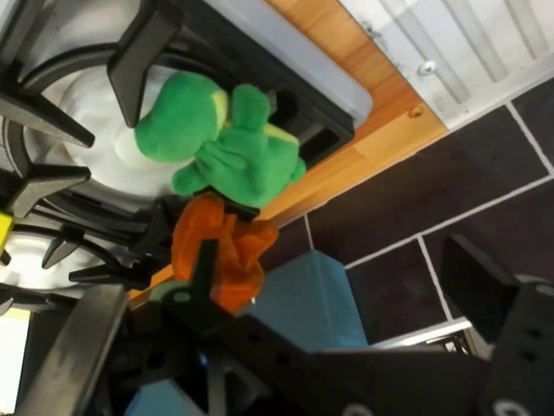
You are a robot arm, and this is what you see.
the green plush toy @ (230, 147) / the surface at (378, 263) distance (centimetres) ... 12.7
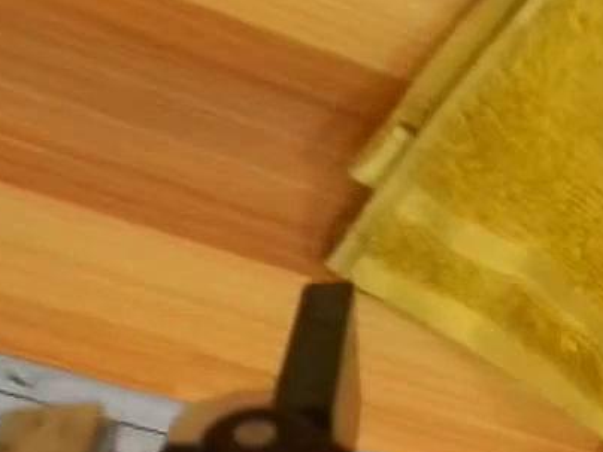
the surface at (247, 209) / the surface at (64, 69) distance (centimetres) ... 5.3
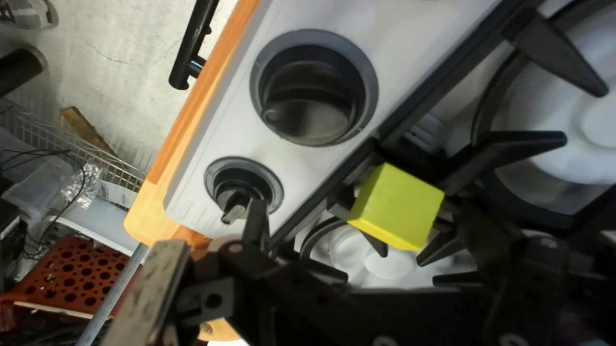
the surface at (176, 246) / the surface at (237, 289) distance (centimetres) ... 2.6
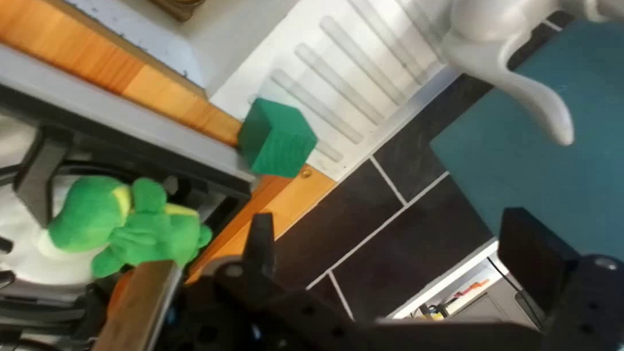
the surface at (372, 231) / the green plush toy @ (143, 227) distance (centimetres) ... 13.6
